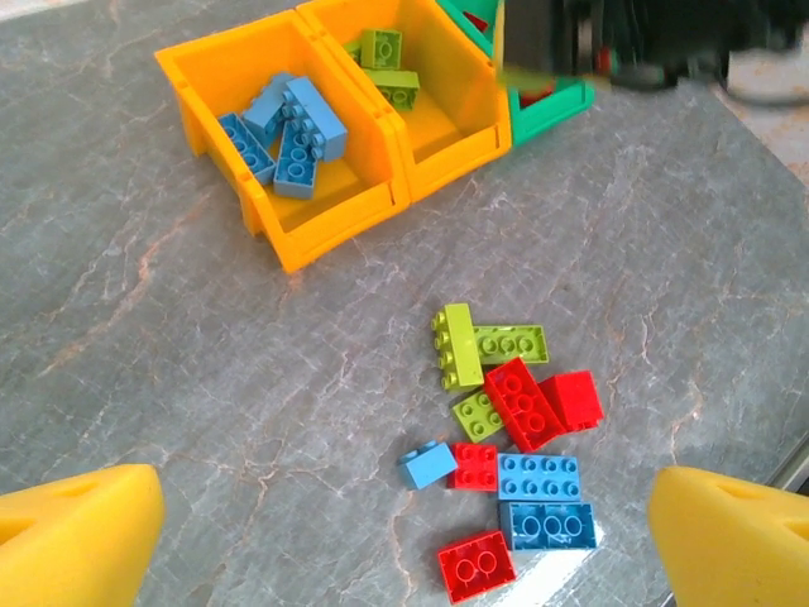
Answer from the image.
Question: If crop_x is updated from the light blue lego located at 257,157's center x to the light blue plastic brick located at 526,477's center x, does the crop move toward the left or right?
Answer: right

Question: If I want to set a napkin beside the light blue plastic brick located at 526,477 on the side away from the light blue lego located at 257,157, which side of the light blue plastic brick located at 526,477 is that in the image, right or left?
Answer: right

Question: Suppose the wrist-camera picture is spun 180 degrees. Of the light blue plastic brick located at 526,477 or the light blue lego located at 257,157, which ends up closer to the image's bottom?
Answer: the light blue lego

